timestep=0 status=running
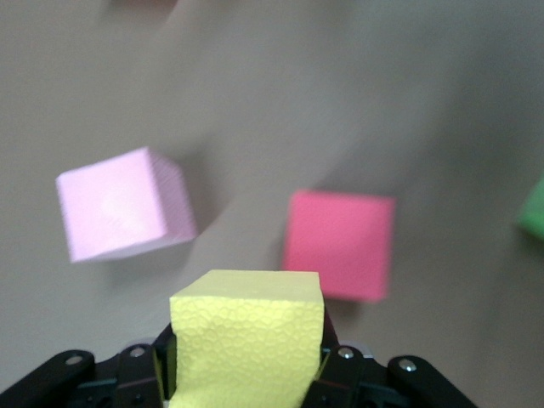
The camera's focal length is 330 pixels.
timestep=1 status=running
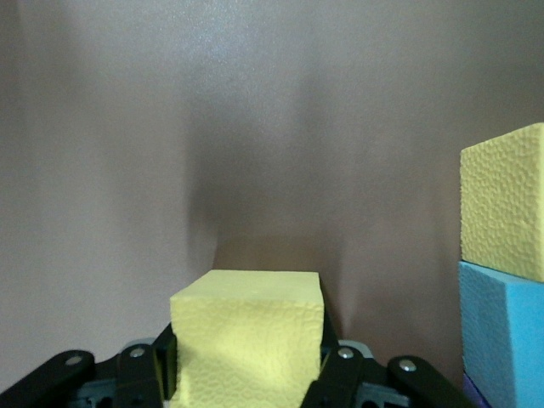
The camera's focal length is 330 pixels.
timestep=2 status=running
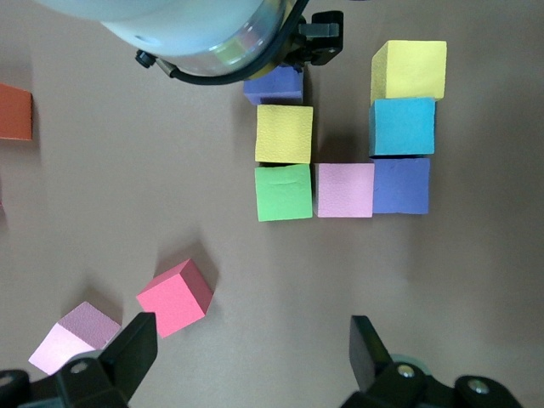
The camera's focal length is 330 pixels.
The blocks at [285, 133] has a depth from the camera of 35.0 centimeters.
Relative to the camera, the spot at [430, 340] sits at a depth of 44.8 centimeters.
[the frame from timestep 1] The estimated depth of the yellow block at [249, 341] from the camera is 12.0 centimeters.
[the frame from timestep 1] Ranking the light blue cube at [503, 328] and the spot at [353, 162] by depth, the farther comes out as the spot at [353, 162].
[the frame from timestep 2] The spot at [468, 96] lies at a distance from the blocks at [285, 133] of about 24.1 centimeters.
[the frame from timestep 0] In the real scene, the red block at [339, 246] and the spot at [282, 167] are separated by 9.4 centimeters, point to point.
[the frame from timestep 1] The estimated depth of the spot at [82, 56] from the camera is 19.0 centimeters.
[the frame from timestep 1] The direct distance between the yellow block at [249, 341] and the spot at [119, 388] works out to 4.5 centimeters.
